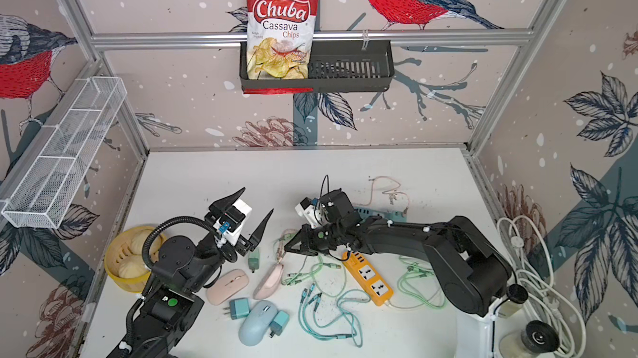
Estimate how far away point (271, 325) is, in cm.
82.2
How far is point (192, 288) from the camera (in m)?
0.609
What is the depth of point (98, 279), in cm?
98.3
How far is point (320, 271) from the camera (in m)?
0.936
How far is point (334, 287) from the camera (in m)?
0.910
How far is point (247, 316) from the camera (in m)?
0.838
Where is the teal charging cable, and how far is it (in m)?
(345, 325), 0.849 m
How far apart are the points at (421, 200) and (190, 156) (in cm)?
79.0
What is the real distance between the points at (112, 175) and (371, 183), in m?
0.876
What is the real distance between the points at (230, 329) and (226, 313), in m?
0.037
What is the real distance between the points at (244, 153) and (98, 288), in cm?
62.0
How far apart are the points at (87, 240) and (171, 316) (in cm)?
55.3
